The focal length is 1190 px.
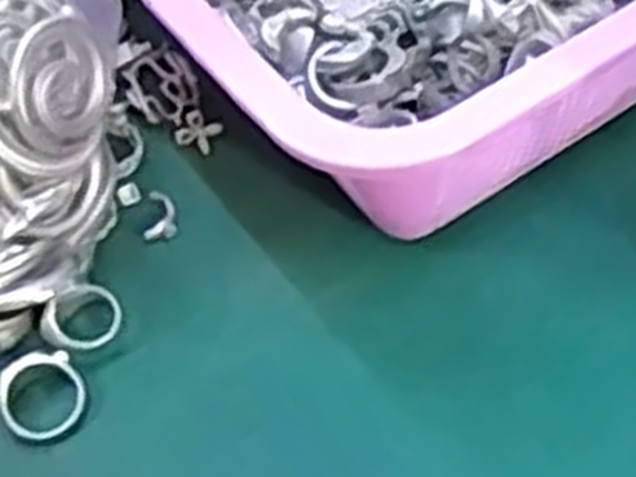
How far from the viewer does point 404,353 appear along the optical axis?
1.181 feet

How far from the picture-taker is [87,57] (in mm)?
353

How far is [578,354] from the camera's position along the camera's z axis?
1.159 ft

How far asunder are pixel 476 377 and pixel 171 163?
133mm

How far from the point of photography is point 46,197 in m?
0.357

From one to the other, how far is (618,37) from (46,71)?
163mm

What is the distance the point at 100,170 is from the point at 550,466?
15.8cm

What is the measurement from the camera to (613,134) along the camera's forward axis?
1.308 feet

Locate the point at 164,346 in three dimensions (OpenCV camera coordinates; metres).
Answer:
(-0.046, 0.032, 0.370)

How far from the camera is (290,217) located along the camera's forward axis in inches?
15.61

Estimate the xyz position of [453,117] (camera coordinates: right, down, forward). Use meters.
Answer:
(0.035, -0.031, 0.306)

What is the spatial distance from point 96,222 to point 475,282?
0.398 feet

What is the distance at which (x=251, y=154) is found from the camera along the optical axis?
0.418 meters

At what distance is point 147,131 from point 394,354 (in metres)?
0.124

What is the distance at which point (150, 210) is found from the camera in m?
0.400

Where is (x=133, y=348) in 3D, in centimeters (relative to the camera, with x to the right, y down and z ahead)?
(-5.5, 3.2, 37.0)

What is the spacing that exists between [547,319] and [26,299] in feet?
0.508

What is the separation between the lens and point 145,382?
1.191ft
